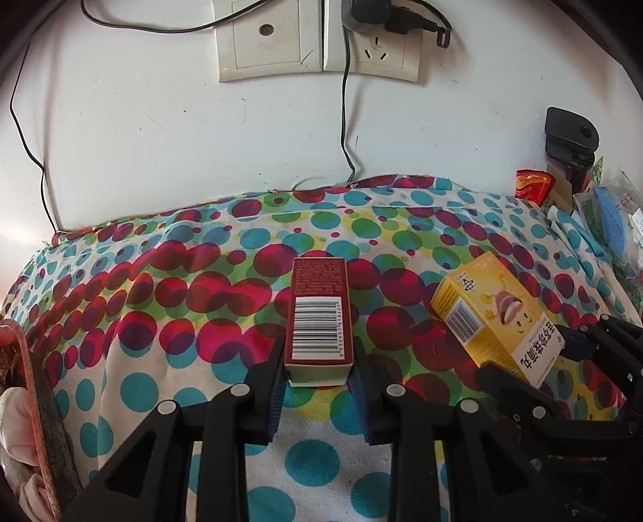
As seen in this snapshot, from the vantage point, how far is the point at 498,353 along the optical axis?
0.102 metres

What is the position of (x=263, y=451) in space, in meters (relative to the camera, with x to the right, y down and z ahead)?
(-0.026, 0.086, 0.096)

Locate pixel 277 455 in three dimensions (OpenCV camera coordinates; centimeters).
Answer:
(-1.9, 8.7, 9.5)

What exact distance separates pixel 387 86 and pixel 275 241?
6.91 inches

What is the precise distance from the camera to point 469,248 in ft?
0.613

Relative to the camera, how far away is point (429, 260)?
17.7 centimetres

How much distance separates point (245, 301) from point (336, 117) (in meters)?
0.177

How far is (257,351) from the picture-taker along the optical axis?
5.19 inches

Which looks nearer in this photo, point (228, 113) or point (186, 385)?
point (186, 385)

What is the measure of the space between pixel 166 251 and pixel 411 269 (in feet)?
0.631

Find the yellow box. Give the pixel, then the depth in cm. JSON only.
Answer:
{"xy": [494, 317], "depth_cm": 10.8}

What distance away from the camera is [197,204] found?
0.781 ft

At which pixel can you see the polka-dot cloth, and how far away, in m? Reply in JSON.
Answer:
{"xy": [161, 281], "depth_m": 0.159}

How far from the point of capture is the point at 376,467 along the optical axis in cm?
9.0

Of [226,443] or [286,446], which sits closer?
[226,443]

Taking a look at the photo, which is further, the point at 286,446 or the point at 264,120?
the point at 264,120

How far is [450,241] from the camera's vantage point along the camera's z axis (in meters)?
0.193

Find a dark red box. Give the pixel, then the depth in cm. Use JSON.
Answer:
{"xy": [320, 317], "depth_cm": 10.7}

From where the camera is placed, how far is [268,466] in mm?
91

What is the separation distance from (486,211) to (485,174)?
6.7 centimetres

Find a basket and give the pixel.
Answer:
(36,402)
